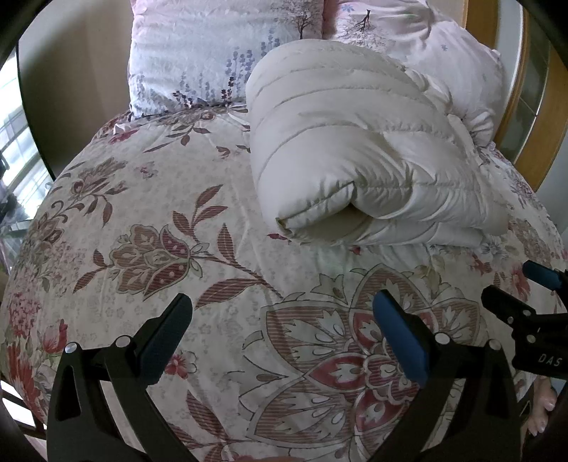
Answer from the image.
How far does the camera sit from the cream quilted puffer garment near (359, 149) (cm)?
Estimated at 9.7 cm.
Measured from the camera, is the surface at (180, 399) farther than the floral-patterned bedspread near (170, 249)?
no
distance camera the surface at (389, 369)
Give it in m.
0.105 m, roughly.
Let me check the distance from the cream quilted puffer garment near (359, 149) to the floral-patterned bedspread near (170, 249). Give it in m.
I get 0.148 m.
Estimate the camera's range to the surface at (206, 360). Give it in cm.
It's 10.7 cm away.
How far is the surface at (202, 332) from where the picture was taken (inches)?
The depth is 4.7 in.
